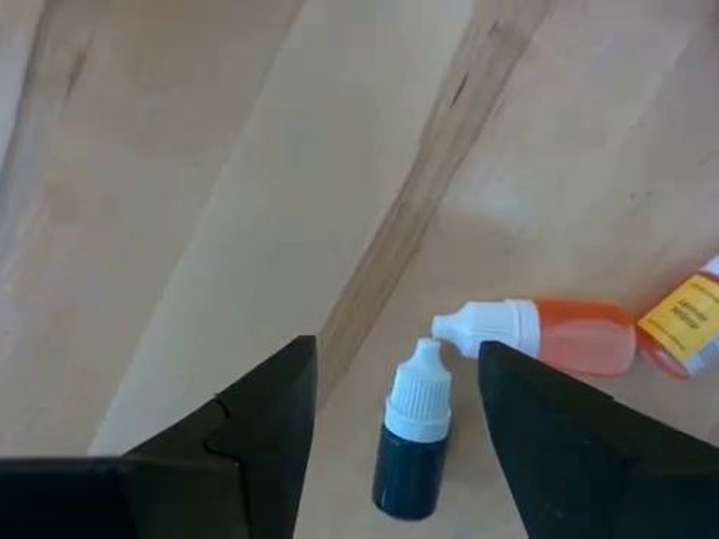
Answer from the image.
Camera-to-orange dropper bottle at (553, 333) range (m)? Number only. -> 0.118
How far away does the white cap at (420, 396) sit from the point where this was shot (m)? Number only. -> 0.123
distance camera the surface at (202, 75)
Report lengths in m. Number only. -> 0.121
If I'm looking through this camera, how far away is the surface at (683, 375) (m)? Number only. -> 0.119
